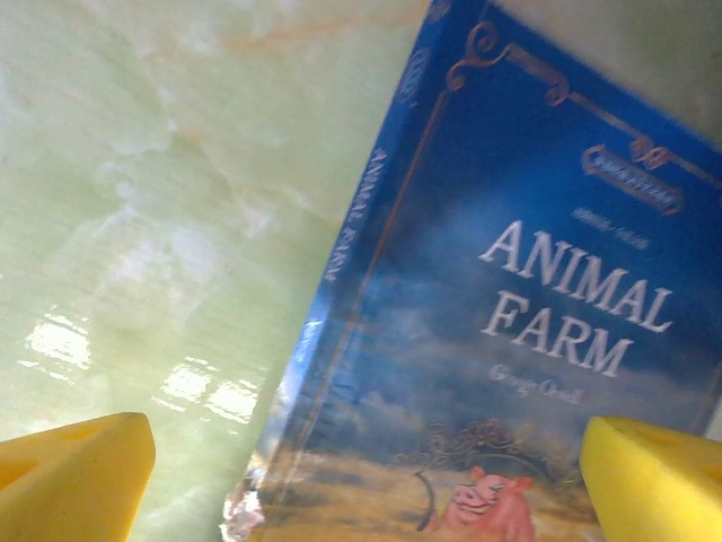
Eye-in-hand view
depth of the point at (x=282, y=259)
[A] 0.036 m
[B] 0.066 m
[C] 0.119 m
C
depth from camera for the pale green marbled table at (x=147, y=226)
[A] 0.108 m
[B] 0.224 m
A
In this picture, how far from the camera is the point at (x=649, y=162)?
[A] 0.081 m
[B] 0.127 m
B
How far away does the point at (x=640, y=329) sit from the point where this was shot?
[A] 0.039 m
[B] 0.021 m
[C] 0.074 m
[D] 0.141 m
D
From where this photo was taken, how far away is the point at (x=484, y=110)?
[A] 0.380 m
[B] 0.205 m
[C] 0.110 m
C
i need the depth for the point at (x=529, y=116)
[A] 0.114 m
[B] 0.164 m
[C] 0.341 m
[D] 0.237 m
A
